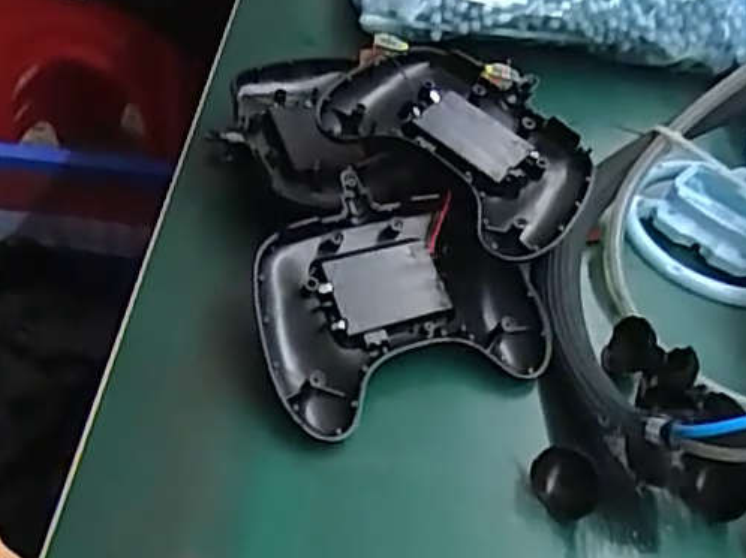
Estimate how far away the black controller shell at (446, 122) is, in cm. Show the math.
Edges: (349, 70), (569, 225)
Real span ≈ 12.8 cm
Span in pixels = √((569 − 349)² + (225 − 70)²) = 269 px
Focal length ≈ 880 px
Distance = focal length × real span / span in pixels = 880 × 12.8 / 269 = 41.9 cm
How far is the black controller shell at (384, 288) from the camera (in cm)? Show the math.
Edges: (261, 350), (523, 267)
Real span ≈ 12.0 cm
Span in pixels = √((523 − 261)² + (350 − 267)²) = 275 px
Distance = focal length × real span / span in pixels = 880 × 12.0 / 275 = 38.4 cm
